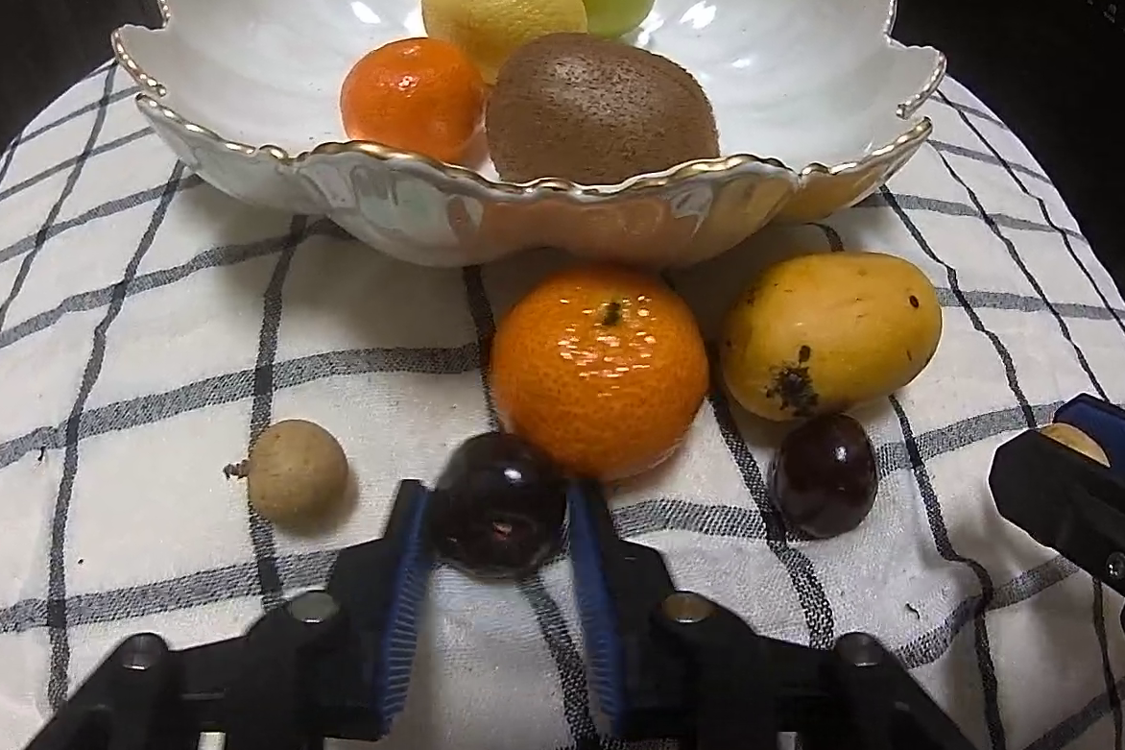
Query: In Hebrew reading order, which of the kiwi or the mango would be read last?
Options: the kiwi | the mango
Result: the kiwi
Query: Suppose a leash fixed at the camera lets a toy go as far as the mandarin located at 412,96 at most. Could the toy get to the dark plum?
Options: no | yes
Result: yes
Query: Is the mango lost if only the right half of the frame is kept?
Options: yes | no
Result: no
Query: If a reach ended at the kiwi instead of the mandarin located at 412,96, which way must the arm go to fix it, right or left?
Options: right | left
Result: left
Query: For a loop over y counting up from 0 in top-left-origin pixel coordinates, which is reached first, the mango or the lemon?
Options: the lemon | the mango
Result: the lemon
